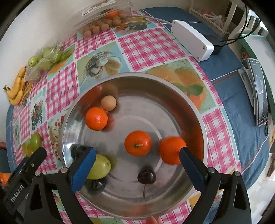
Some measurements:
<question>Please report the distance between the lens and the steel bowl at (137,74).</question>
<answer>It's about 148 millimetres away.</answer>
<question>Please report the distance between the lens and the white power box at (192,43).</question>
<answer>It's about 156 millimetres away.</answer>
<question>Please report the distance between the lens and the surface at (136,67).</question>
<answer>It's about 187 millimetres away.</answer>
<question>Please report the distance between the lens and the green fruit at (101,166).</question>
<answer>It's about 134 millimetres away.</answer>
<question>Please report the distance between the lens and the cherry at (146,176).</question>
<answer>It's about 132 millimetres away.</answer>
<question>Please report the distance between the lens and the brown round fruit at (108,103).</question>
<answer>It's about 159 millimetres away.</answer>
